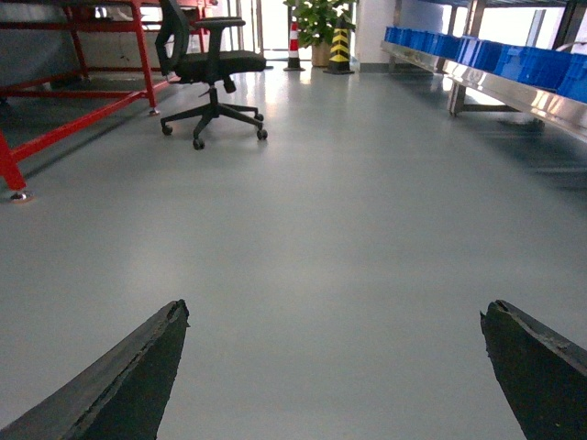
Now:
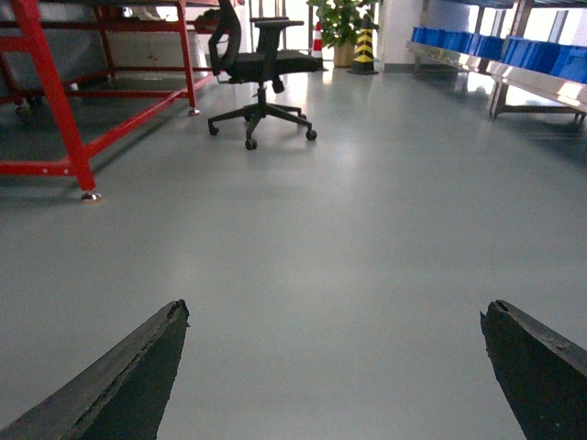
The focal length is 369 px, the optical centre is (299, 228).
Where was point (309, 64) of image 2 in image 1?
[255, 64]
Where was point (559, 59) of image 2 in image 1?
[500, 58]
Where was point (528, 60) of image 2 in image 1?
[476, 59]
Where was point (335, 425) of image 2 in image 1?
[183, 421]
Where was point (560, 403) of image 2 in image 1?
on the gripper
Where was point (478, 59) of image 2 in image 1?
[437, 58]
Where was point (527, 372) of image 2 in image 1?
on the gripper
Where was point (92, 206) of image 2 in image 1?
[22, 206]
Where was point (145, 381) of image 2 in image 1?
on the gripper
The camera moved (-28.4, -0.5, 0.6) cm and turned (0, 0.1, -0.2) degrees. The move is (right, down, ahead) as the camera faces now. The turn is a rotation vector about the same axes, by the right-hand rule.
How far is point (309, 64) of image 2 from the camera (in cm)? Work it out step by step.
Same point in image 1: (255, 64)
Lens distortion: small
Without the rotation = (255, 64) rotated by (0, -0.1, 0.2) degrees = (255, 64)
Shift in x = 255 - 309 = -54 px
Pixels from centre = 255 - 299 = -44 px
Depth = (focal length * move right - pixels from centre * move ahead) / shift = (369 * (-28.4) - (-44) * 0.6) / (-54) = (-10479.6 - (-26.4)) / (-54) = -10453.2 / (-54) = 193.6 cm
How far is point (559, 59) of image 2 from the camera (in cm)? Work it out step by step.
Same point in image 1: (500, 58)
Lens distortion: small
Without the rotation = (500, 58) rotated by (0, -0.1, 0.2) degrees = (500, 59)
Shift in x = 500 - 559 = -59 px
Pixels from centre = 500 - 299 = 201 px
Depth = (focal length * move right - pixels from centre * move ahead) / shift = (369 * (-28.4) - 201 * 0.6) / (-59) = (-10479.6 - 120.6) / (-59) = -10600.2 / (-59) = 179.7 cm
